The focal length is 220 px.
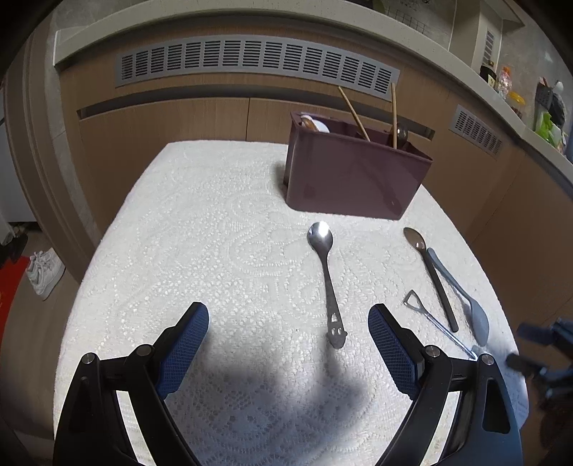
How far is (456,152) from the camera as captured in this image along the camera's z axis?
1.449ft

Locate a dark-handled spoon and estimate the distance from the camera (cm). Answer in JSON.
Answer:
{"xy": [432, 276], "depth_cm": 22.9}

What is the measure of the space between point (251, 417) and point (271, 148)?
0.414m

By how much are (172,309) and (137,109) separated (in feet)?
1.420

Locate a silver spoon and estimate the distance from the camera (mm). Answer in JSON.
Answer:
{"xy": [328, 280], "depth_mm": 206}

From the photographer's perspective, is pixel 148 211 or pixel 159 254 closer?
pixel 159 254

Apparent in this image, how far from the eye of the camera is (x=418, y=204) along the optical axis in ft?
1.152

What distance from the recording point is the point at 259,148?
1.288ft

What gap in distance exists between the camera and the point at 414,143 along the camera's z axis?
43.3 cm

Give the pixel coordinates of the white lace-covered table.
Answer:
[215,233]

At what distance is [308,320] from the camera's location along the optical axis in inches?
6.85

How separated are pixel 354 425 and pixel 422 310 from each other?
137 mm

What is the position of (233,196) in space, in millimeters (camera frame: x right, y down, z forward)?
(-68, -58, 272)

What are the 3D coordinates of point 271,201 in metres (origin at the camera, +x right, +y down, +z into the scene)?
(-0.020, -0.052, 0.277)

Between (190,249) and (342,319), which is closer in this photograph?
(342,319)

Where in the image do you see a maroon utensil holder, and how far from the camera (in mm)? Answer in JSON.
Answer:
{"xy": [355, 176], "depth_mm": 239}

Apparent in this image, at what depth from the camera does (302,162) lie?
0.744ft

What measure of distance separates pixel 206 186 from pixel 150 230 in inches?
4.03

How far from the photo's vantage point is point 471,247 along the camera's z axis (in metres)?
0.659

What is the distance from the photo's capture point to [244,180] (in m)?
0.304

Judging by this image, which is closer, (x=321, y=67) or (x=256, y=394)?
(x=256, y=394)
